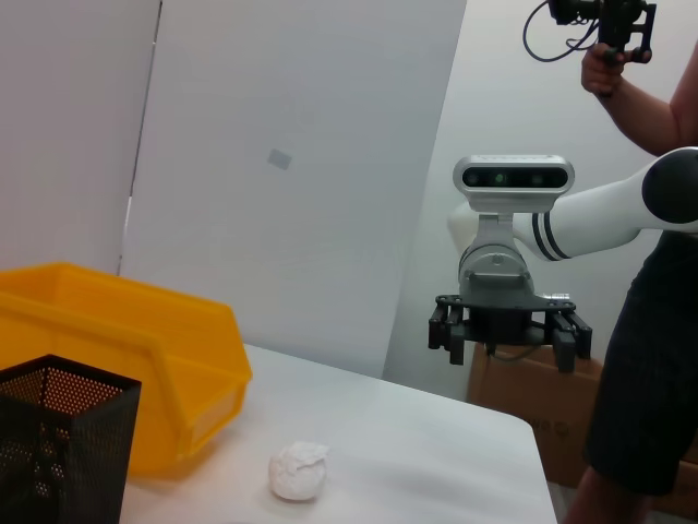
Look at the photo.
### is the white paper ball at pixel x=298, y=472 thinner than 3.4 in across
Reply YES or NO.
YES

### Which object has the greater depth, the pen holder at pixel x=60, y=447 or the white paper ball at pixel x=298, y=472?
The white paper ball lies farther out.

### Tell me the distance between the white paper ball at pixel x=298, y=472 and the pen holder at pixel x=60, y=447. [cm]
Roughly 21.0 cm in a straight line.

